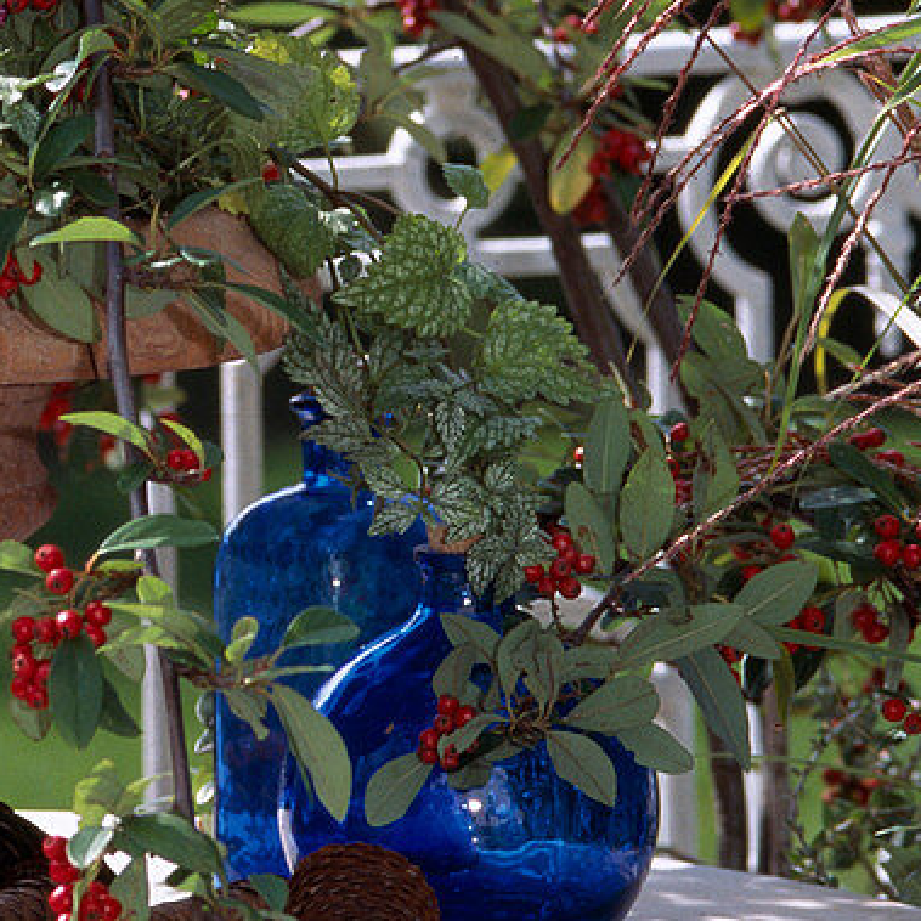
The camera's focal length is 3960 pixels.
<question>I want to know how far the blue glass vase seen at (280, 589) is from the camera.
(1) 2.8 meters (2) 0.5 meters (3) 1.5 meters (4) 0.8 meters</question>
<answer>3</answer>
